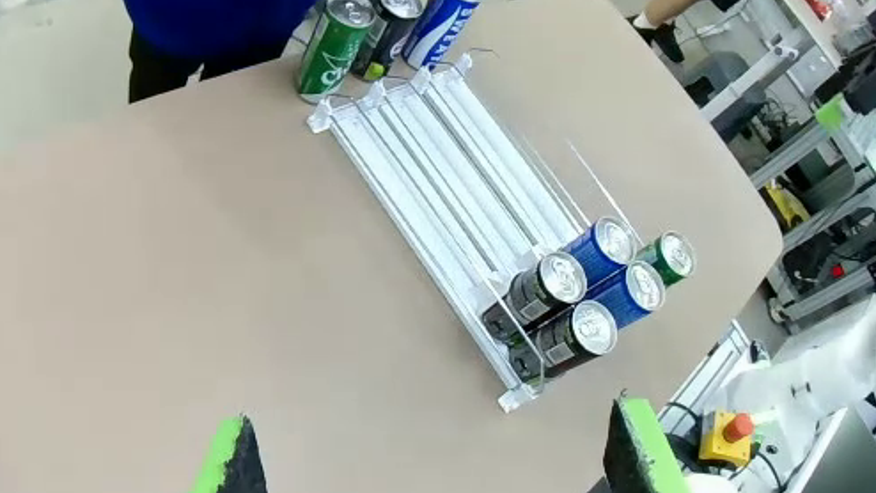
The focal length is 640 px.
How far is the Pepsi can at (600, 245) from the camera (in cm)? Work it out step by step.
Physical size ≈ 5.2 cm
Opposite edges: (588, 227), (617, 272)
Size in pixels = √((617 − 588)² + (272 − 227)²) = 54 px
Depth = focal length × physical size / size in pixels = 640 × 5.2 / 54 = 61.6 cm
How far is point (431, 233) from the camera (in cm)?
68.5
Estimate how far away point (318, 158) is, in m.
0.68
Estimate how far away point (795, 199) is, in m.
2.25
